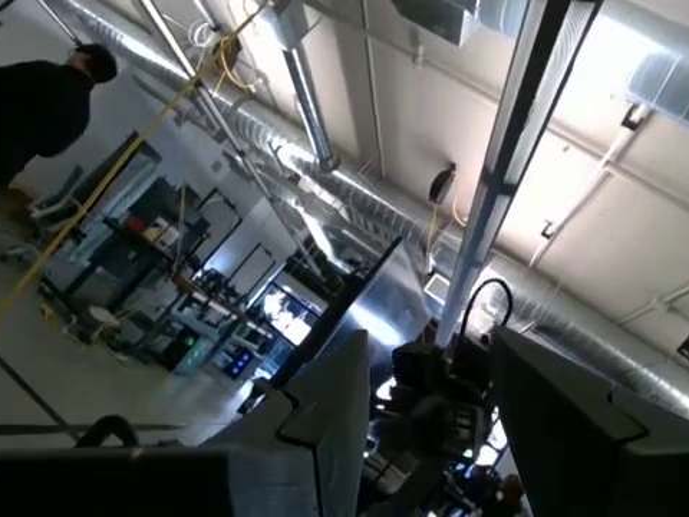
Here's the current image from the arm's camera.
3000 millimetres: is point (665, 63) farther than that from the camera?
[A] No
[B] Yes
[A]

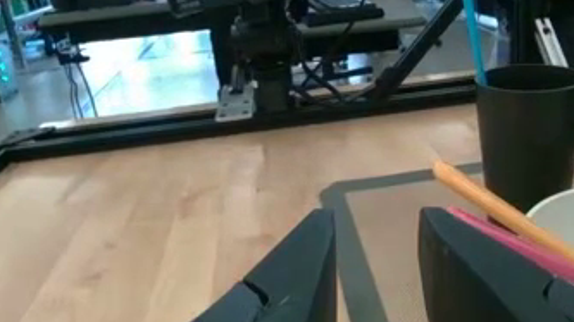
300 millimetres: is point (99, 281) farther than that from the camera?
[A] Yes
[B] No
[A]

